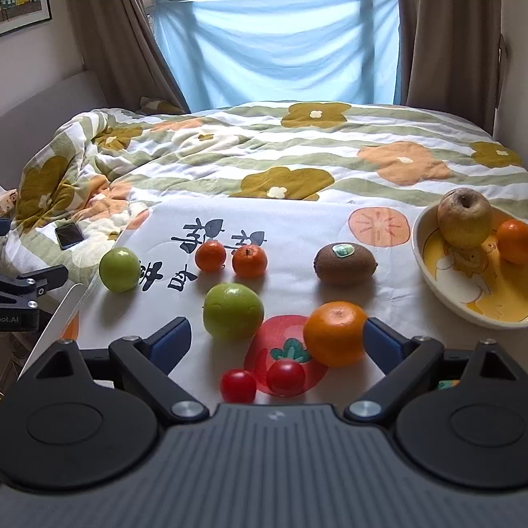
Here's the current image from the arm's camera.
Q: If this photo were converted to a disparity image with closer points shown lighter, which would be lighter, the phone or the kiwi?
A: The kiwi.
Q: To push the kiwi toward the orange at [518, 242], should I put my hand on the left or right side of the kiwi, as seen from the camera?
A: Left.
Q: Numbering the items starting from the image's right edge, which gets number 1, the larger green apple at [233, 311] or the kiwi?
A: The kiwi.
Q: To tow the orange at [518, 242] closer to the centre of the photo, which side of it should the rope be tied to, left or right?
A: Left.
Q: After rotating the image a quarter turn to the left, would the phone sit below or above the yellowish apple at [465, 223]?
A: Below.
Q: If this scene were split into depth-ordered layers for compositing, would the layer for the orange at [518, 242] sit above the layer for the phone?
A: Yes.
